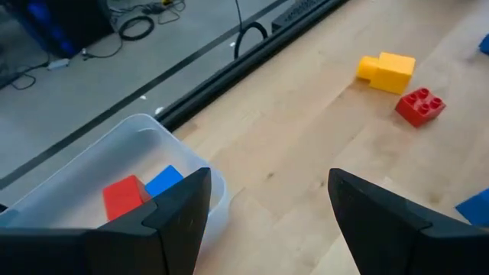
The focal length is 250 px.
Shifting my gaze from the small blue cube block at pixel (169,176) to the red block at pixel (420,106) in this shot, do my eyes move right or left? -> right
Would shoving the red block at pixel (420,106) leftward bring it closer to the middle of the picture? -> yes
